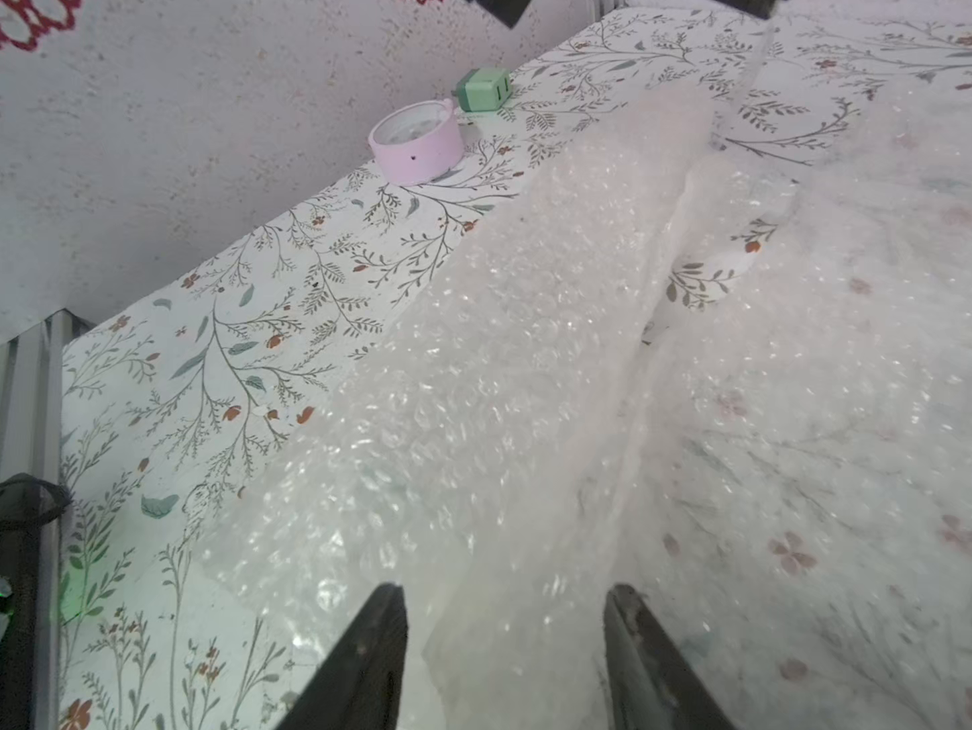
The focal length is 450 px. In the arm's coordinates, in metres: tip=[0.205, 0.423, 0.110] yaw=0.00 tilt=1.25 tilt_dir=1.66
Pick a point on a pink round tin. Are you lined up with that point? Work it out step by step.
Pink round tin: pixel (417, 143)
Spot straight below the gripper: (573, 700)
Error right in the image: about -0.092 m
Error up in the image: about 0.368 m
Image right, in the arm's axes = (cos(yaw), sin(yaw)) = (cos(0.00), sin(0.00)) = (1.000, 0.000)
Image up, in the arm's axes = (-sin(yaw), cos(yaw)) = (0.000, 1.000)
Move = error right * image right + error up * image up = -0.092 * (1.000, 0.000) + 0.368 * (0.000, 1.000) = (-0.092, 0.368) m
Goal = tip + move = (0.205, 0.423) + (-0.092, 0.368) = (0.113, 0.791) m
Length of the move = sqrt((-0.092)^2 + 0.368^2) = 0.379 m
Lined up (within 0.02 m)? 0.379 >= 0.02, so no
